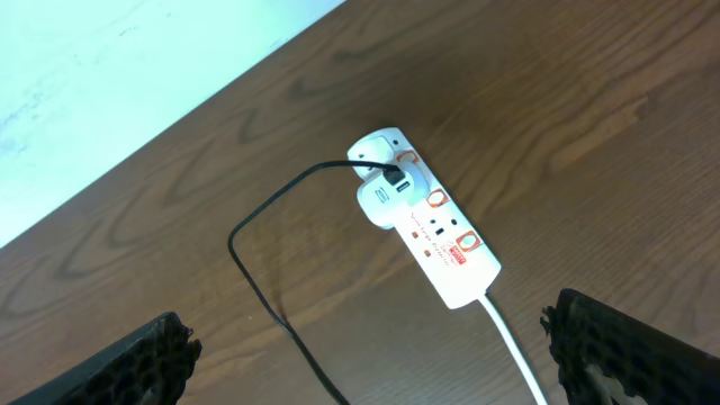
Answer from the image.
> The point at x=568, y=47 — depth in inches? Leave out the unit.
16.3
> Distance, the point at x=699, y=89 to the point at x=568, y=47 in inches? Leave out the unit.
5.1
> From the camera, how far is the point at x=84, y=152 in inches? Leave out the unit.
19.3
